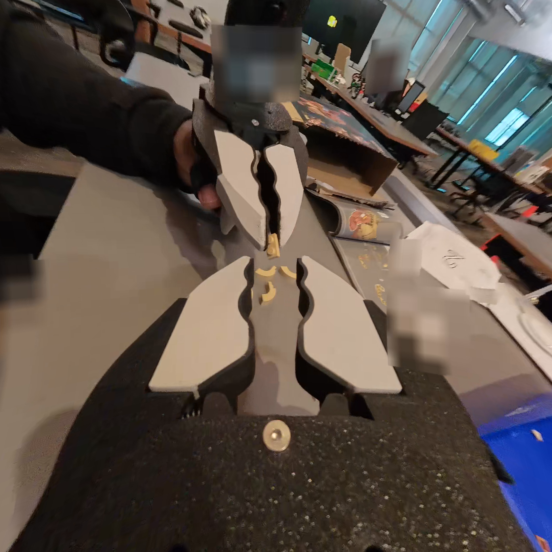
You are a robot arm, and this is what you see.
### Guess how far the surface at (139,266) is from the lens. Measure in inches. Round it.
Roughly 8 inches.

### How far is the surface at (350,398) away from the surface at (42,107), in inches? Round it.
Roughly 15 inches.

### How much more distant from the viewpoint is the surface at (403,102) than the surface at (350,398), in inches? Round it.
Roughly 109 inches.

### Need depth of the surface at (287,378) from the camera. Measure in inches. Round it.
Roughly 7 inches.

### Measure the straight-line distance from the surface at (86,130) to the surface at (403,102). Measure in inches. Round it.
Roughly 146 inches.

